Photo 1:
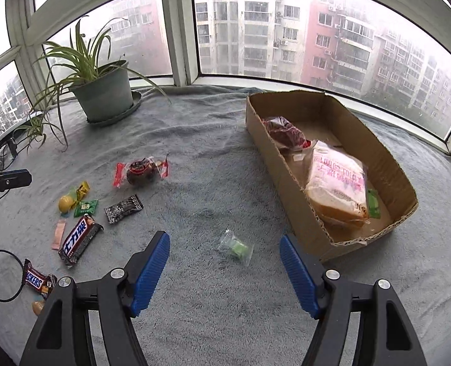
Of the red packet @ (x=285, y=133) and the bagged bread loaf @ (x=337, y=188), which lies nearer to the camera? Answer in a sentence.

The bagged bread loaf is the nearer one.

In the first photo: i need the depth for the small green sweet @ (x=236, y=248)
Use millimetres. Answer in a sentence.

The camera is 188 millimetres from the small green sweet @ (x=236, y=248).

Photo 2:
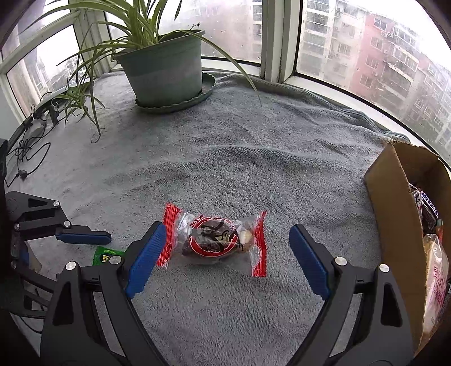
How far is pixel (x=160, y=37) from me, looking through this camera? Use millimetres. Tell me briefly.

About 221 millimetres from the camera.

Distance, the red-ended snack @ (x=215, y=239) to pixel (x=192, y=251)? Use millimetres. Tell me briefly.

17 millimetres or so.

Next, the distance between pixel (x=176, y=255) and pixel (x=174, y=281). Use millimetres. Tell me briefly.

Around 22 millimetres, point to point.

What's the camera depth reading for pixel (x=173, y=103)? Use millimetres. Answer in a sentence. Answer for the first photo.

I'd estimate 395 millimetres.

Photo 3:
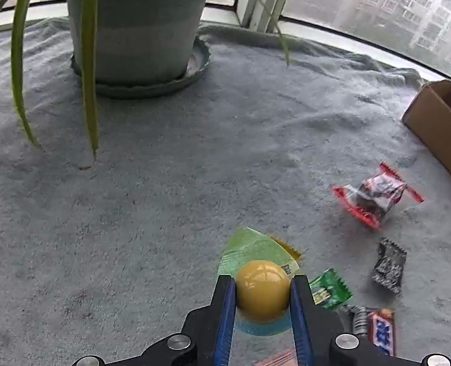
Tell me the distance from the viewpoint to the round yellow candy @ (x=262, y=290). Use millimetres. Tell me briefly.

115 millimetres from the camera.

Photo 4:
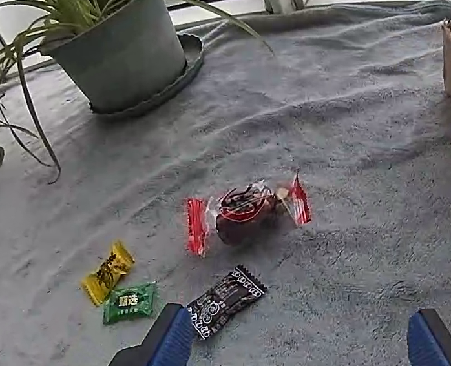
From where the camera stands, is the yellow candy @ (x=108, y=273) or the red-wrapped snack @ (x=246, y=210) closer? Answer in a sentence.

The red-wrapped snack is closer.

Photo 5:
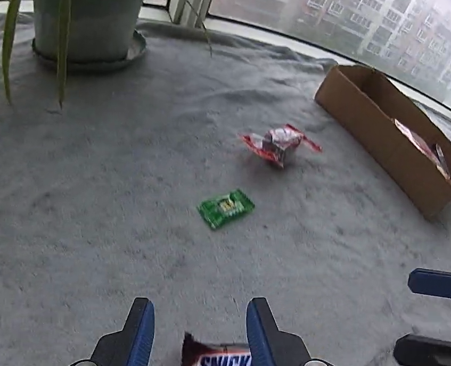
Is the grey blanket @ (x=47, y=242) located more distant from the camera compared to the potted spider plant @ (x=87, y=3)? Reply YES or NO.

NO.

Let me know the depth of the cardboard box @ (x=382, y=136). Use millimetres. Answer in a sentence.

I'd say 401 millimetres.

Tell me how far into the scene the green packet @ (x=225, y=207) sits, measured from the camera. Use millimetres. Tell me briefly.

Maybe 265 millimetres.

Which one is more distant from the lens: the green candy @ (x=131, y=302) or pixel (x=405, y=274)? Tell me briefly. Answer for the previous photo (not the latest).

the green candy @ (x=131, y=302)

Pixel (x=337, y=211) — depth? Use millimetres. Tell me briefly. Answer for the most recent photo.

Approximately 319 millimetres.

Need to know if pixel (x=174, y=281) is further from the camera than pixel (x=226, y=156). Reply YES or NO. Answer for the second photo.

NO.

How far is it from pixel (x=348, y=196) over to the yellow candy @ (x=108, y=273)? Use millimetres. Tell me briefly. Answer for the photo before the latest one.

177 millimetres or so.

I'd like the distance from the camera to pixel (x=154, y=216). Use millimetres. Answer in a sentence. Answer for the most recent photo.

I'd say 243 millimetres.

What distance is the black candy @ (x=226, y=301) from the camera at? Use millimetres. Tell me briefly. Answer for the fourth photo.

Depth: 226 millimetres.

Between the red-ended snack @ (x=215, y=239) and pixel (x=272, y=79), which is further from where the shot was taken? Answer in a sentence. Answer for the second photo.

Pixel (x=272, y=79) is deeper.

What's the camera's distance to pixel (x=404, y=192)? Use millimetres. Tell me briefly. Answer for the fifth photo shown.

Somewhere near 399 millimetres.

